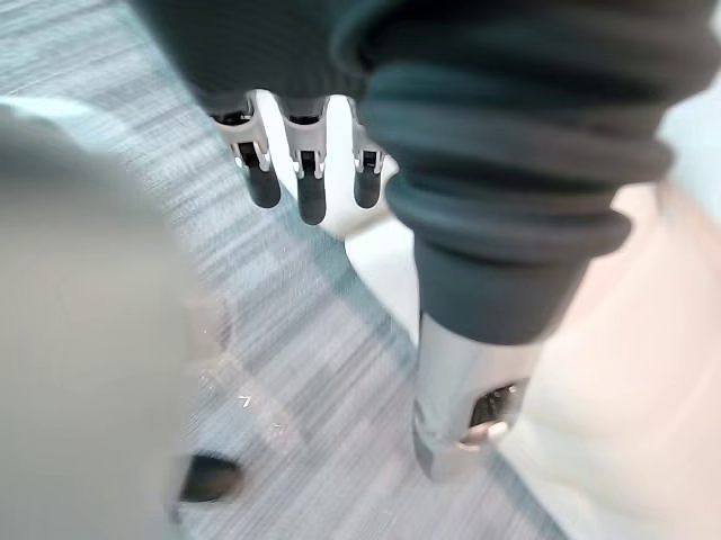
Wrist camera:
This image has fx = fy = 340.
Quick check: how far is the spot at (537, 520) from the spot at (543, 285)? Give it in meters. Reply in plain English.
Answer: The direct distance between the spot at (537, 520) and the spot at (543, 285) works out to 0.909 m.
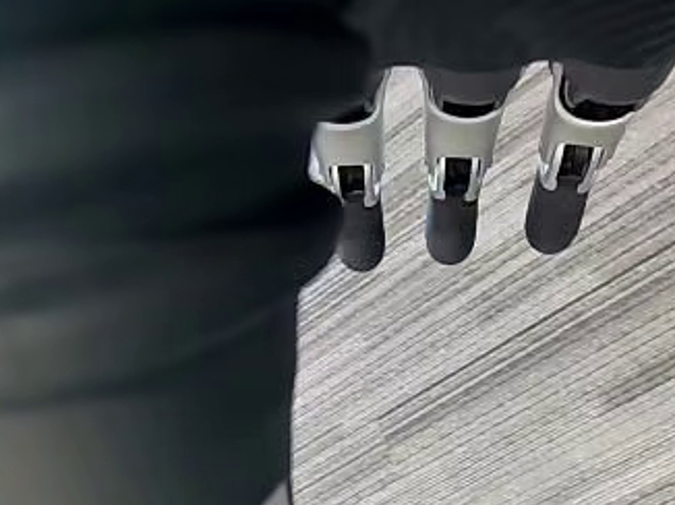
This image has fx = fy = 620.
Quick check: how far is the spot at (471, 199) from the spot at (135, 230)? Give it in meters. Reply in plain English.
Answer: The direct distance between the spot at (471, 199) and the spot at (135, 230) works out to 0.135 m.
